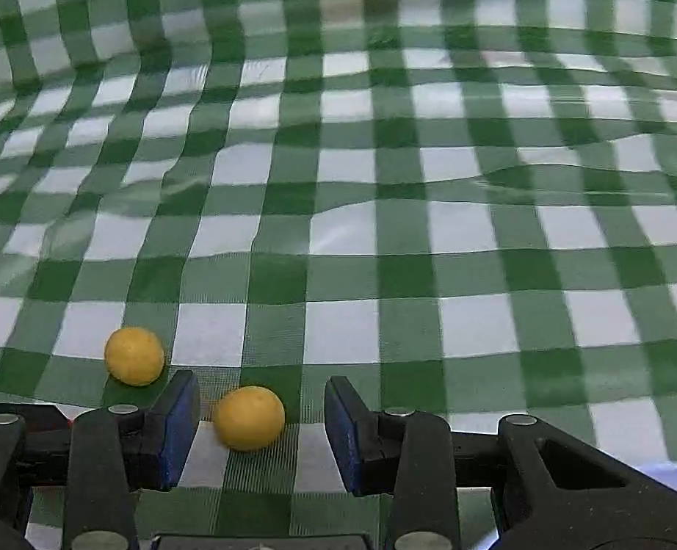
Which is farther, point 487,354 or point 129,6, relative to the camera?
point 129,6

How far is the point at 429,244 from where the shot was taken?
10.71 inches

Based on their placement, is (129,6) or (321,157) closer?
(321,157)

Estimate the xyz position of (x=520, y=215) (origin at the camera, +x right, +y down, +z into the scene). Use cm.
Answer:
(9.8, -3.1, 28.2)

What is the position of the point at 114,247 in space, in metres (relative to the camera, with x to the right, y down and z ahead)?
(-0.121, -0.015, 0.281)

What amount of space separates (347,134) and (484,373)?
178 millimetres

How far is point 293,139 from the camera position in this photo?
33.3 centimetres

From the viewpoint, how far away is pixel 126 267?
0.27 metres

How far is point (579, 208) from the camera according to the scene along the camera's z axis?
282mm

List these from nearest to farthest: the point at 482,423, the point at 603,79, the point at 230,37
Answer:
the point at 482,423 < the point at 603,79 < the point at 230,37

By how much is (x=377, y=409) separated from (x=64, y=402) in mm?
139

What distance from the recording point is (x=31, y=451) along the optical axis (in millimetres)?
80

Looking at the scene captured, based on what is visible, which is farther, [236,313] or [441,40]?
[441,40]

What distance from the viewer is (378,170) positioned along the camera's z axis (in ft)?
1.03

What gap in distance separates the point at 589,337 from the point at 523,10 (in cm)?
28.3

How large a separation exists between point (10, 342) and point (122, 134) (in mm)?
176

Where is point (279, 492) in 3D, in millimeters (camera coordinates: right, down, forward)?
(-21, 84, 201)

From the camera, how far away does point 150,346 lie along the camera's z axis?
0.23 meters

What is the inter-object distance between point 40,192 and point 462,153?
0.27 m

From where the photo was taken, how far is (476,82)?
35.8cm

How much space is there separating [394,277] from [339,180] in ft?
0.25

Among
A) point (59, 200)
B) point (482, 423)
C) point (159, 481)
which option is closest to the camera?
point (159, 481)

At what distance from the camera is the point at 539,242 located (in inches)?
10.57
